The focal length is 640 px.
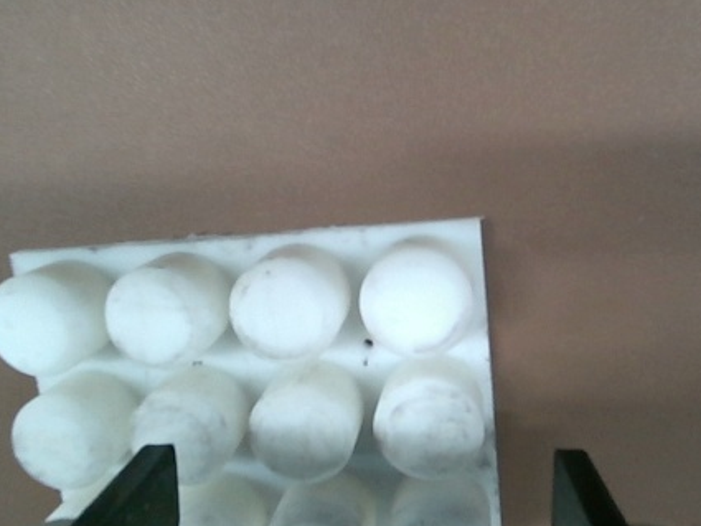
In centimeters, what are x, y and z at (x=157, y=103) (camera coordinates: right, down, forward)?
(-5.0, -4.2, 16.9)

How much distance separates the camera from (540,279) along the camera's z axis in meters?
0.162

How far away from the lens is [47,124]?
17.6cm

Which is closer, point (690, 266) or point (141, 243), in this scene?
point (690, 266)

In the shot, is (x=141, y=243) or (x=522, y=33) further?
(x=141, y=243)

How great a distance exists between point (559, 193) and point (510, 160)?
0.015m

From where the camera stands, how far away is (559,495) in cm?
14.1

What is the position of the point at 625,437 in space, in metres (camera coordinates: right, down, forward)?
(0.074, 0.047, 0.168)

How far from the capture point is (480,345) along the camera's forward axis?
16.3 centimetres

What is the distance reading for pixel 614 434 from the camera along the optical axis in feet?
0.552

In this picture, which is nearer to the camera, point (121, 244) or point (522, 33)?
point (522, 33)

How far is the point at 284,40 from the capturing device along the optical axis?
0.159m

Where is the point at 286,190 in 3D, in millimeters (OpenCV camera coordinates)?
(-16, -19, 169)

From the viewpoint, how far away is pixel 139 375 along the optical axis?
7.18 inches

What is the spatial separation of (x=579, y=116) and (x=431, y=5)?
0.045 m

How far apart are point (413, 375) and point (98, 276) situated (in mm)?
87

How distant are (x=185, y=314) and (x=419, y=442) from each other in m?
0.065

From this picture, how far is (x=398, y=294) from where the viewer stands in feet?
0.484

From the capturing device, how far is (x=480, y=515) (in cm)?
16.0

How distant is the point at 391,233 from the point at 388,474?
68 mm

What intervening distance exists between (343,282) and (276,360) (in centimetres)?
2.5
